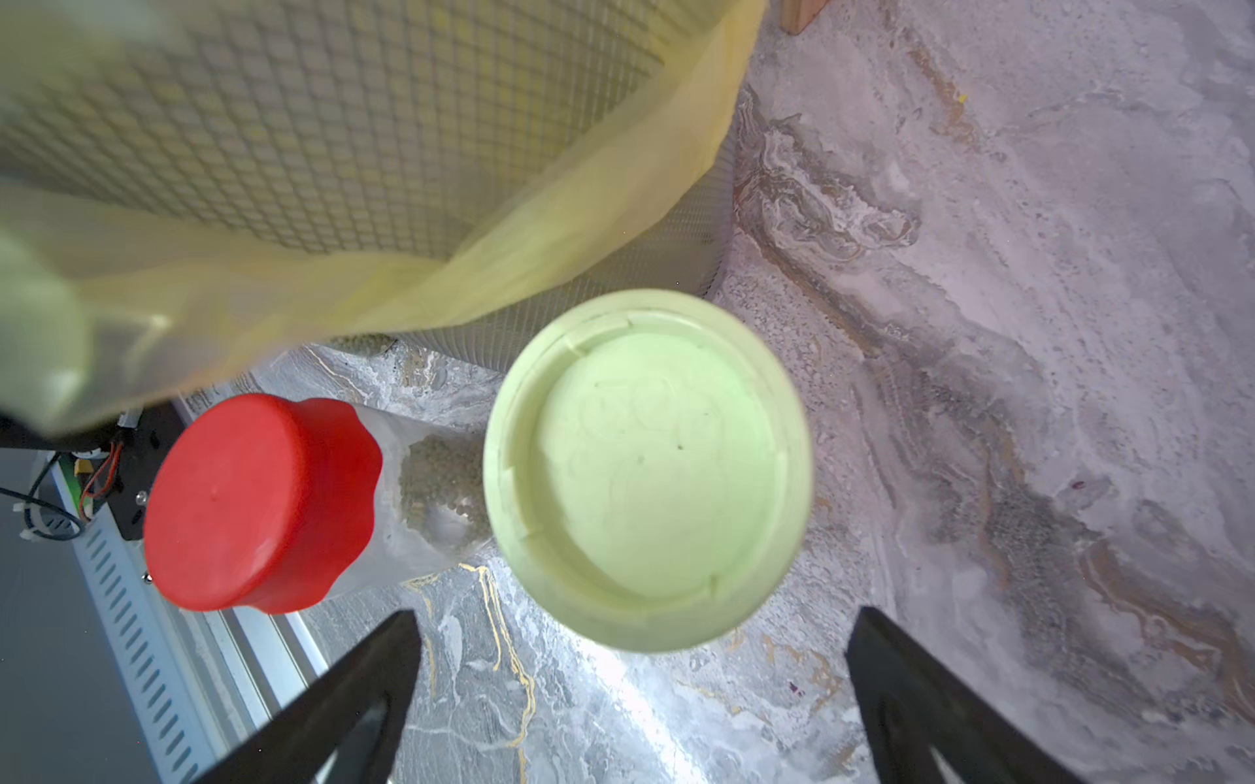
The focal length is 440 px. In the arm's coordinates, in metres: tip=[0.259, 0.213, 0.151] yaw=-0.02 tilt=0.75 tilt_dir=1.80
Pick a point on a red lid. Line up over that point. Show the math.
Red lid: at (259, 521)
Where the gripper would land: (632, 633)
Gap right in the picture ≈ -0.118 m
Gap up in the picture ≈ 0.020 m
Picture right, in the arm's axes = (cos(yaw), sin(yaw)) = (cos(-0.02), sin(-0.02)) = (1.000, -0.020)
Picture up, in the arm's axes = (-sin(yaw), cos(yaw)) = (0.020, 1.000)
Move = gap right * picture right + gap up * picture up = -0.118 * (1.000, -0.020) + 0.020 * (0.020, 1.000) = (-0.118, 0.022) m
Goal = tip + move = (0.259, 0.213) + (-0.118, 0.022) = (0.141, 0.235) m
Length of the move = sqrt((-0.118)^2 + 0.022^2) = 0.120 m
Lined up to begin with (within 0.02 m)? 0.120 >= 0.02, so no
